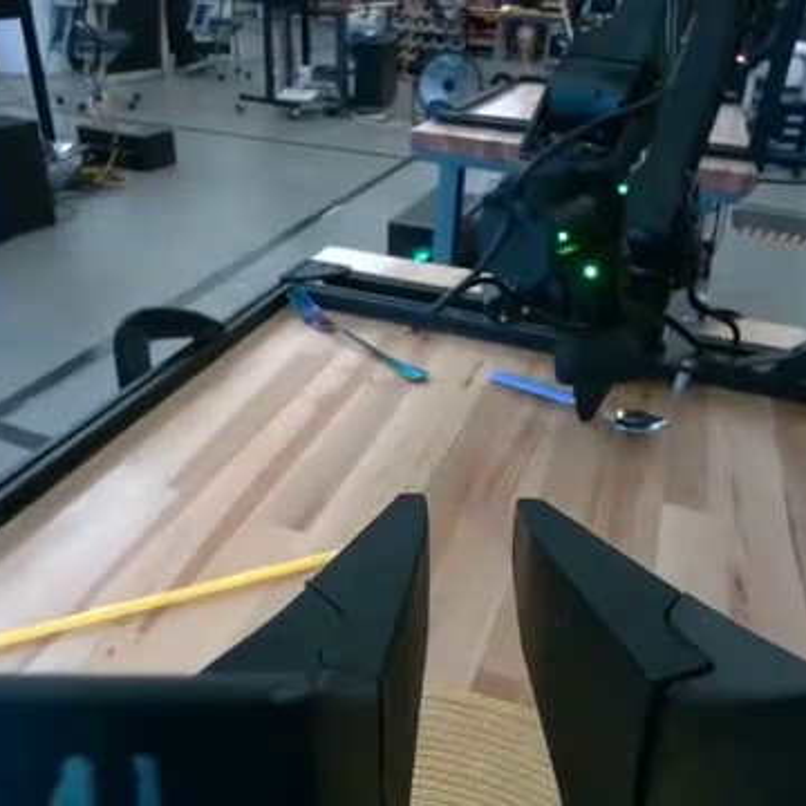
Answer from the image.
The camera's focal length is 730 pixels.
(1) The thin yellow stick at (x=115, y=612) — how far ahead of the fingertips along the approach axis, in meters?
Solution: 0.294 meters
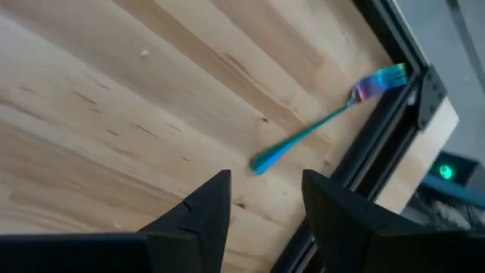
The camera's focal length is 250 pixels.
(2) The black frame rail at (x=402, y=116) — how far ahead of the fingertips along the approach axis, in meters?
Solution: 0.222 meters
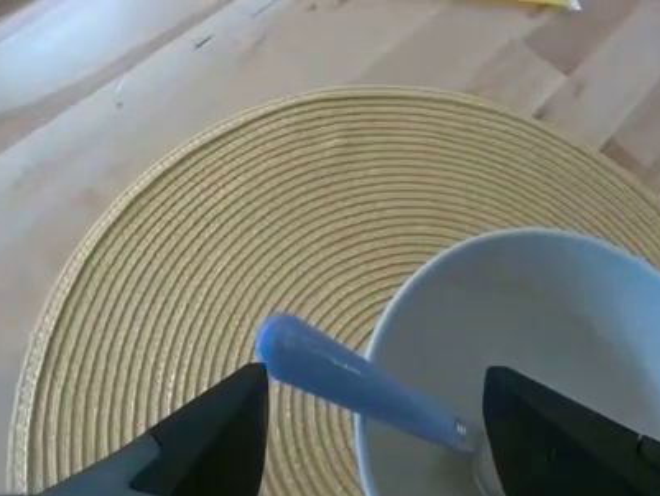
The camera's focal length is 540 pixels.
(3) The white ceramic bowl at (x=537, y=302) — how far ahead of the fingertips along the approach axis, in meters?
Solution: 0.141 meters
